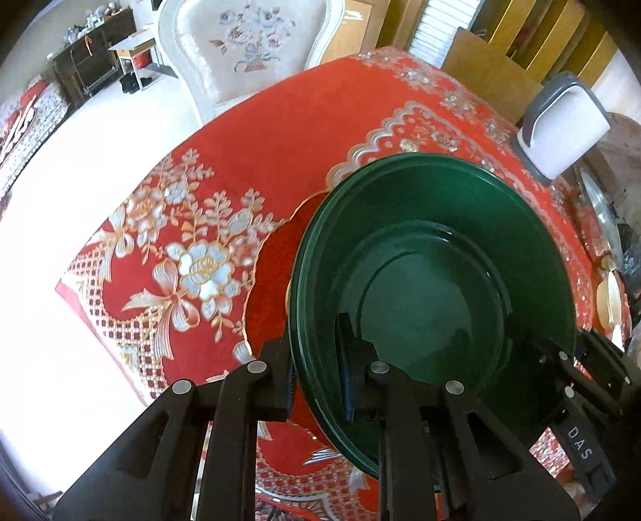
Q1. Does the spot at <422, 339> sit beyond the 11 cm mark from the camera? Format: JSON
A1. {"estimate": true}

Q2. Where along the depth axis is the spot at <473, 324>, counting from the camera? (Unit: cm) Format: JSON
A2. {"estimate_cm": 14.0}

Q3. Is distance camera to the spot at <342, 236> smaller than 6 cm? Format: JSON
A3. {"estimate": false}

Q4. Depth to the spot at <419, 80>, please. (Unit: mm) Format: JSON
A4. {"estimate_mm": 378}

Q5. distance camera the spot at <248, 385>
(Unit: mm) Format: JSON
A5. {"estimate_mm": 69}

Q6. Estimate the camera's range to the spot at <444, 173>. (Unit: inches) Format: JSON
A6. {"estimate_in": 4.8}

